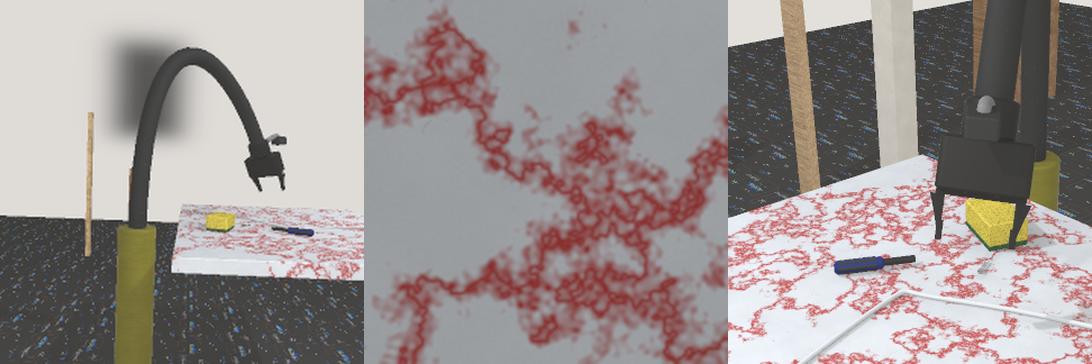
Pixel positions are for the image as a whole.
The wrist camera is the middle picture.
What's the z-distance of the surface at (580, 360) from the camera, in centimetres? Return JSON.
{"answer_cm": 24.0}
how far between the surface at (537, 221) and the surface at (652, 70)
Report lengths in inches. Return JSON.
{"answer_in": 1.8}
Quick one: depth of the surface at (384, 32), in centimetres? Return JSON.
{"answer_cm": 24.4}
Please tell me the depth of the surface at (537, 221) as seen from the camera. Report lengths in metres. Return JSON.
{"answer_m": 0.242}
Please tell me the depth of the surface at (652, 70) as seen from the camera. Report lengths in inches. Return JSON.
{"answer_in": 9.6}
